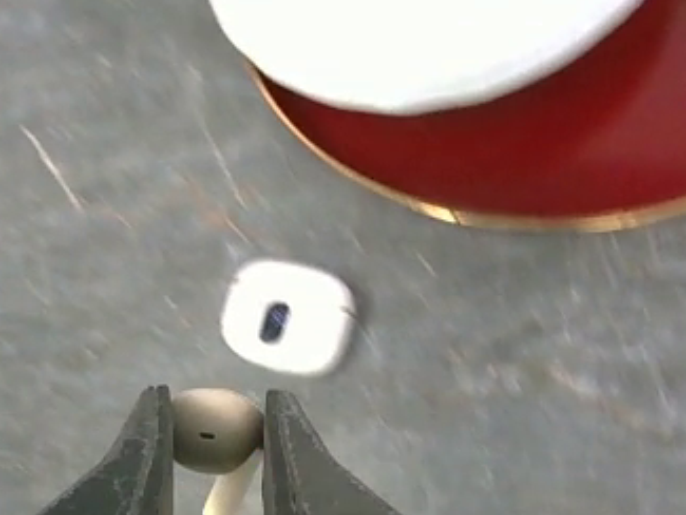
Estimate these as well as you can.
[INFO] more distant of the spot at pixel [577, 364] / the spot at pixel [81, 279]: the spot at pixel [81, 279]
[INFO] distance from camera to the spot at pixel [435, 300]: 349 millimetres
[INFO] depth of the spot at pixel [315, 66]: 353 millimetres
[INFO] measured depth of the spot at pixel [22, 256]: 412 millimetres
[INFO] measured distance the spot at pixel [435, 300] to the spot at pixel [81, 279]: 175 millimetres
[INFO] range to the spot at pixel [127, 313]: 385 millimetres
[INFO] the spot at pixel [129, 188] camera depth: 409 millimetres
